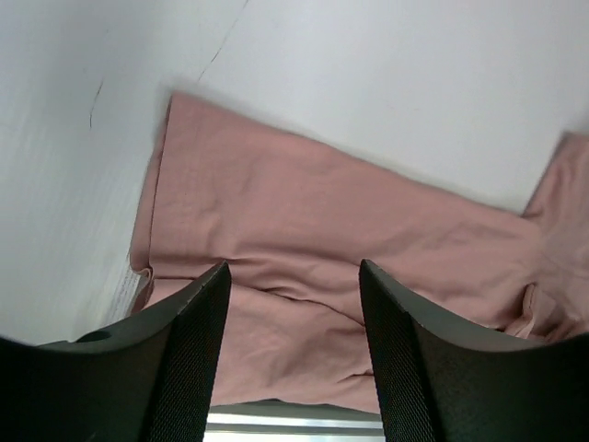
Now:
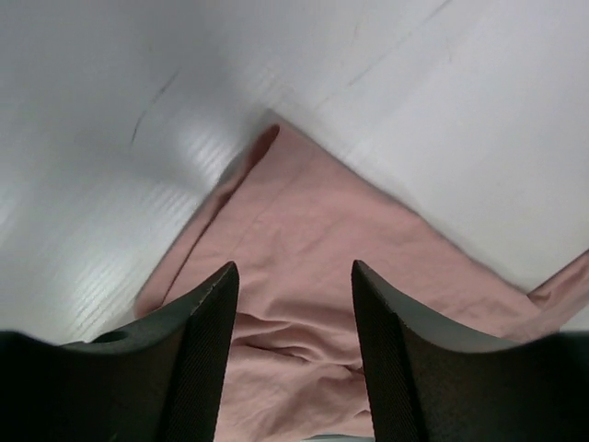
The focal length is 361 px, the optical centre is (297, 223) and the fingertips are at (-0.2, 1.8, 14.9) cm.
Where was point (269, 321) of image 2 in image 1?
[239, 259]
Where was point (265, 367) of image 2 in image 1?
[253, 302]
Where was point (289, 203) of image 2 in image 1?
[209, 150]
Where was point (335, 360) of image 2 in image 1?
[320, 294]
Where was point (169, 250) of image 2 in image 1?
[139, 205]
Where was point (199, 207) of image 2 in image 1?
[148, 164]
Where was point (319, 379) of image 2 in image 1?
[326, 329]
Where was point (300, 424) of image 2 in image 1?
[314, 367]
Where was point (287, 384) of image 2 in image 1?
[285, 326]
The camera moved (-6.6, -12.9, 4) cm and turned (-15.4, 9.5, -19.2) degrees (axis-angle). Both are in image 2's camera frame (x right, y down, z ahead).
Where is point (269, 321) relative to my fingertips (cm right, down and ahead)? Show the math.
In image 1: (239, 259)
Lens distortion: small
Corrected for the turn = (239, 259) rotated by (15.4, -9.5, 19.2) degrees = (182, 129)
Shift in y = 129 - 321 = -192 px
Pixels from centre = 129 - 223 = -94 px
Depth = (focal length · move down - pixels from centre · move ahead) / shift = (361 · (-12.9) - (-94) · 4) / (-192) = (-4656.9 - (-376)) / (-192) = -4280.9 / (-192) = 22.3 cm
Right of the camera = (x - centre x) · depth / focal length = (269 - 297) · 22.3 / 361 = -1.7 cm
Down from the camera = (y - centre y) · depth / focal length = (321 - 223) · 22.3 / 361 = 6.1 cm
Offset = (right, down, depth) - fingertips = (-1.7, 6.1, 22.3) - (-0.2, 1.8, 14.9) = (-1.5, 4.3, 7.4) cm
Would closing now pinch that exact spot? no
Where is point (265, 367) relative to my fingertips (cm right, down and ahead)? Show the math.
In image 1: (253, 302)
Lens distortion: small
Corrected for the turn = (253, 302) rotated by (15.4, -9.5, 19.2) degrees = (184, 177)
Shift in y = 177 - 367 = -190 px
Pixels from centre = 177 - 223 = -46 px
Depth = (focal length · move down - pixels from centre · move ahead) / shift = (361 · (-12.9) - (-46) · 4) / (-190) = (-4656.9 - (-184)) / (-190) = -4472.9 / (-190) = 23.5 cm
Right of the camera = (x - centre x) · depth / focal length = (265 - 297) · 23.5 / 361 = -2.1 cm
Down from the camera = (y - centre y) · depth / focal length = (367 - 223) · 23.5 / 361 = 9.4 cm
Offset = (right, down, depth) - fingertips = (-2.1, 9.4, 23.5) - (-0.2, 1.8, 14.9) = (-1.9, 7.6, 8.6) cm
Would closing now pinch that exact spot? no
